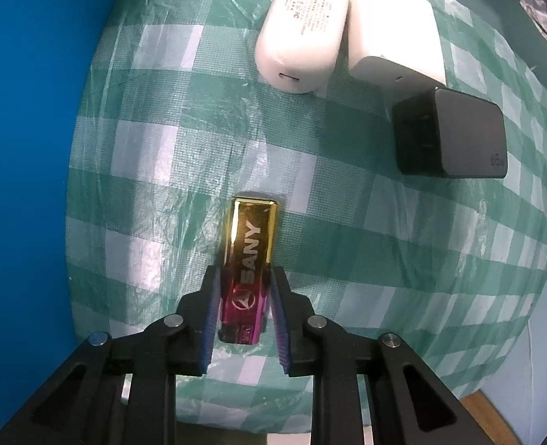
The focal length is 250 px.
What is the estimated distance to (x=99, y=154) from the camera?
0.106m

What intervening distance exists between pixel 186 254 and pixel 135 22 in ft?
0.460

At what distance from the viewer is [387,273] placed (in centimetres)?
13.5

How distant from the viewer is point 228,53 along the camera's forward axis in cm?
10.4

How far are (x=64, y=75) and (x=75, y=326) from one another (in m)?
0.165

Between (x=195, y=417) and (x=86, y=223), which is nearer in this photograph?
(x=86, y=223)

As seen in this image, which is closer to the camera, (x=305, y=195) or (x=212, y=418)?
(x=305, y=195)

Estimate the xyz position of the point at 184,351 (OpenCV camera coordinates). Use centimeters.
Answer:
(-2.7, 4.1, 6.7)

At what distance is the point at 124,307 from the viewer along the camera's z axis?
0.125 m

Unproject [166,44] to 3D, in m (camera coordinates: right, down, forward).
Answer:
(-0.054, -0.095, 0.098)

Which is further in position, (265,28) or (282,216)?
(282,216)

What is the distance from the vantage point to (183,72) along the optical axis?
10.3cm

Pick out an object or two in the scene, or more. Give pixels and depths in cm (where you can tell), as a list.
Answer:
- cardboard box [0,132]
- white charger block [395,27]: 8.1 cm
- white oval case [300,23]: 8.0 cm
- green checked tablecloth [181,176]: 11.4 cm
- gold-to-magenta lighter [250,269]: 11.8 cm
- dark grey charger [452,140]: 8.5 cm

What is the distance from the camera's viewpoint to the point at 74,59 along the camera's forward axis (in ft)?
0.254

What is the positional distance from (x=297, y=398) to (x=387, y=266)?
4.51 inches

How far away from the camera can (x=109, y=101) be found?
101mm

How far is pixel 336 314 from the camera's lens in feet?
0.451

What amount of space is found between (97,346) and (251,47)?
0.145 m
